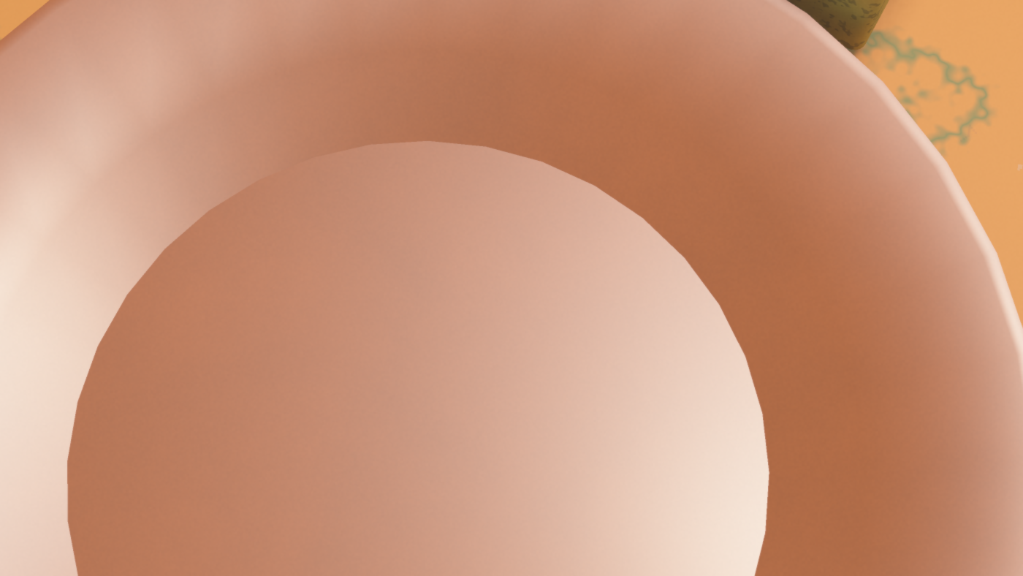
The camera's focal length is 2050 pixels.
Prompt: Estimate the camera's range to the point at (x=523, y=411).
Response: 16.8 inches

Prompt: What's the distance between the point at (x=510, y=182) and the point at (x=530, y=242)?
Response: 0.6 inches

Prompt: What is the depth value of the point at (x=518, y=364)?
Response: 16.9 inches

